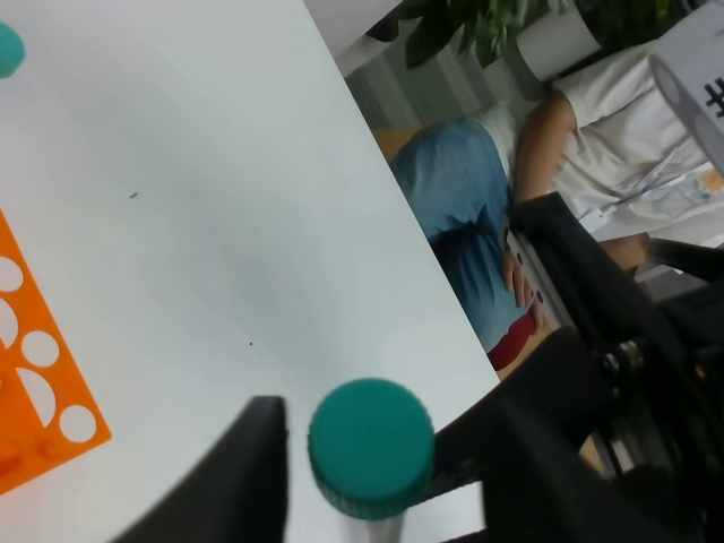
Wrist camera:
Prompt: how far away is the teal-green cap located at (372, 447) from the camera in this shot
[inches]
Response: Around 4.3 in.

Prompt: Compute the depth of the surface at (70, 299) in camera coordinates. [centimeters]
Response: Estimated at 35.8 cm.

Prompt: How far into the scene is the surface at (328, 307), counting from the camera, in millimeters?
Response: Somewhere near 513 mm.

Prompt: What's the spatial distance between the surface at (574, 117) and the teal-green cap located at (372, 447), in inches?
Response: It's about 45.5 in.

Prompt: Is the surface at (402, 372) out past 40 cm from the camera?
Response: Yep

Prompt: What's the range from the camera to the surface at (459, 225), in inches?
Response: It's roughly 44.9 in from the lens.

